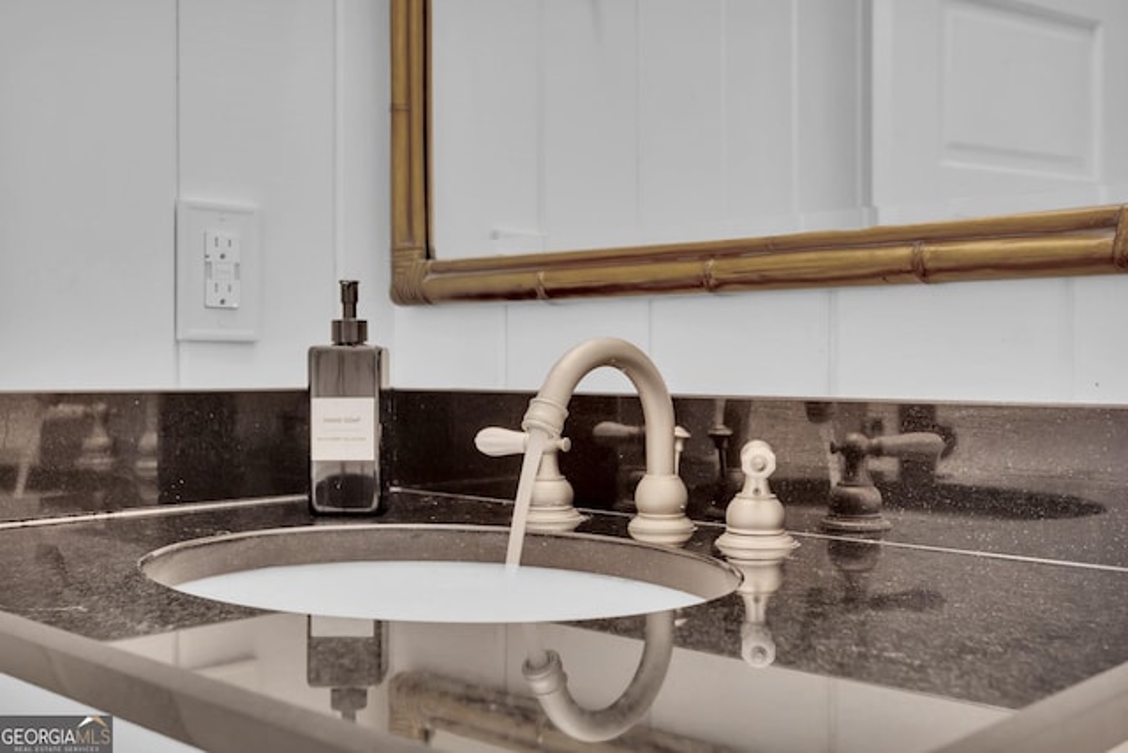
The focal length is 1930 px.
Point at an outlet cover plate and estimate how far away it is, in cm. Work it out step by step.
Pixel: (196, 270)
Edge pixels: (214, 201), (219, 341)
Size in pixels = sqrt((219 - 214)**2 + (341 - 201)**2) = 140 px
Actual size ~ 12.0 cm
Distance = focal length * actual size / size in pixels = 1930 * 12.0 / 140 = 165.4 cm
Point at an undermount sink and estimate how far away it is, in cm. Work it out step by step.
Pixel: (436, 572)
Edge pixels: (145, 566), (737, 582)
Size in pixels = sqrt((737 - 145)**2 + (582 - 566)**2) = 592 px
Actual size ~ 44.4 cm
Distance = focal length * actual size / size in pixels = 1930 * 44.4 / 592 = 144.8 cm
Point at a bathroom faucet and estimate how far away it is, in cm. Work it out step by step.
Pixel: (658, 431)
Edge pixels: (573, 348), (688, 538)
Size in pixels = sqrt((688 - 573)**2 + (538 - 348)**2) = 222 px
Actual size ~ 16.3 cm
Distance = focal length * actual size / size in pixels = 1930 * 16.3 / 222 = 141.7 cm
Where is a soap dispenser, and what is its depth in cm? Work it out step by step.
Pixel: (346, 415)
Edge pixels: (344, 512), (349, 281)
Size in pixels = sqrt((349 - 344)**2 + (512 - 281)**2) = 231 px
Actual size ~ 18.9 cm
Distance = focal length * actual size / size in pixels = 1930 * 18.9 / 231 = 157.9 cm
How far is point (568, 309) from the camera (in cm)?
164.0
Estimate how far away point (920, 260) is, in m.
1.376
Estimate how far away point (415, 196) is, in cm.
175.9
